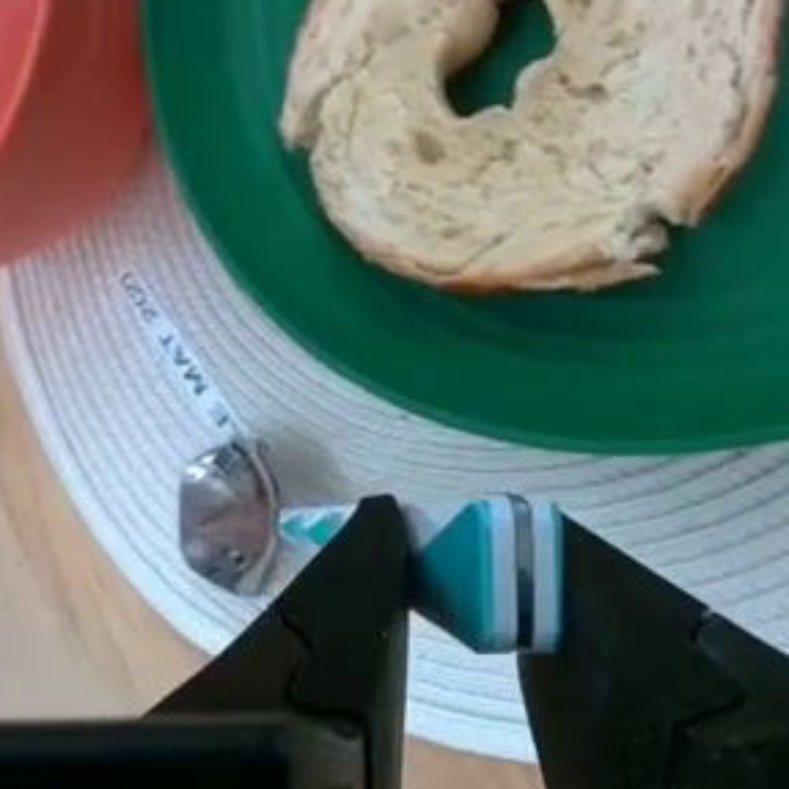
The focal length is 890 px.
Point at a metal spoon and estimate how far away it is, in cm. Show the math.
Pixel: (226, 504)
Edges: (229, 443), (229, 589)
Span in the image = 589 - 443 = 146 px
Actual span ≈ 4.1 cm
Distance = focal length · actual span / span in the image = 890 · 4.1 / 146 = 25.0 cm
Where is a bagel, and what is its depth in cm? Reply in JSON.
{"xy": [501, 199], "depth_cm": 19.5}
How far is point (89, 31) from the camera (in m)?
0.215
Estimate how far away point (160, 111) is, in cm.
22.9
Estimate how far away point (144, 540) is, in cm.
27.5
